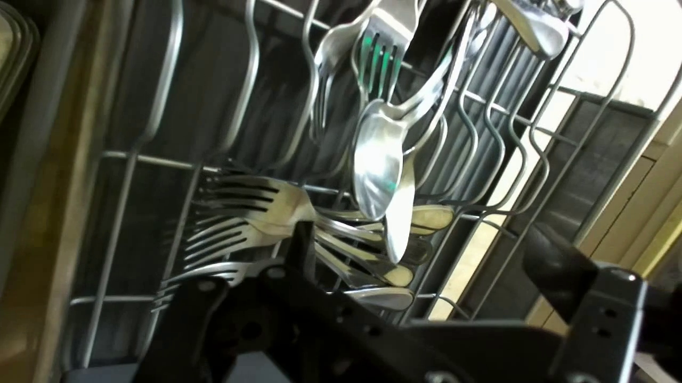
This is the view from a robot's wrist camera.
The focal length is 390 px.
What's the length of the vector from the surface at (x=46, y=96) to the surface at (x=434, y=142)? I need it in centimetres. Number only. -> 20.5
Using depth, how far is the surface at (x=504, y=184) from the surface at (x=171, y=149)? I need it in centimetres. Number only. -> 25.9
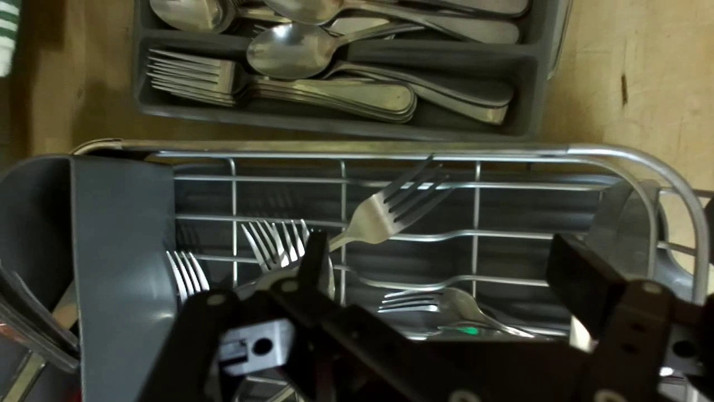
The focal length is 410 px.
What's the length of the vector from the surface at (x=278, y=295) to the surface at (x=185, y=325)? I need it in centimetres. Number only. -> 2.4
Using depth, how far is the surface at (x=377, y=218) from the surface at (x=202, y=190)? I need it in centimetres. Number only. -> 15.3
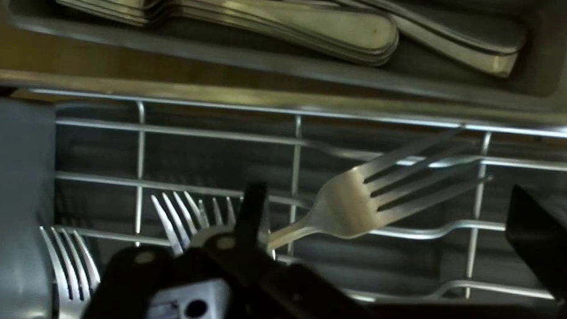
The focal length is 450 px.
What's the length of the vector from the surface at (x=25, y=45) to the surface at (x=324, y=143)? I need it in centimetres. Number only. -> 21.0
Using depth, how far is the surface at (x=199, y=194) from the surface at (x=372, y=256)? I need it in centimetres. Number only. -> 10.1
